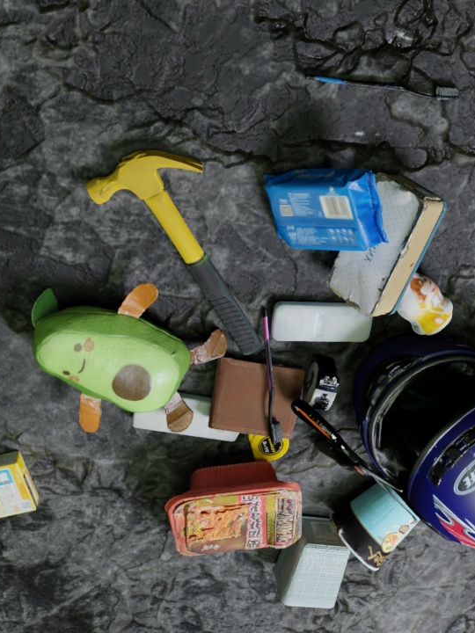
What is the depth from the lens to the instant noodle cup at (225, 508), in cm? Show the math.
Opposite edges: (165, 510), (302, 499)
Real size across the line of sight: about 19.7 cm
Apparent size = sqrt((302 - 165)^2 + (510 - 499)^2) = 137 px
Focal length: about 810 px
Distance from the camera = focal length * real size / apparent size = 810 * 19.7 / 137 = 116.5 cm
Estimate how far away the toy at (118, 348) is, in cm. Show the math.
Opposite edges: (32, 347), (227, 347)
Real size across the line of sight: about 24.5 cm
Apparent size = 227 - 32 = 195 px
Distance from the camera = focal length * real size / apparent size = 810 * 24.5 / 195 = 101.8 cm
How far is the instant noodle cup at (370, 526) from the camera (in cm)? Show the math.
Opposite edges: (348, 548), (404, 501)
Real size across the line of sight: about 11.1 cm
Apparent size = sqrt((404 - 348)^2 + (548 - 501)^2) = 73 px
Distance from the camera = focal length * real size / apparent size = 810 * 11.1 / 73 = 123.2 cm
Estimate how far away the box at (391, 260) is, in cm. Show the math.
Opposite edges: (415, 182), (355, 308)
Real size across the line of sight: about 17.3 cm
Apparent size = sqrt((415 - 355)^2 + (308 - 182)^2) = 140 px
Distance from the camera = focal length * real size / apparent size = 810 * 17.3 / 140 = 100.1 cm
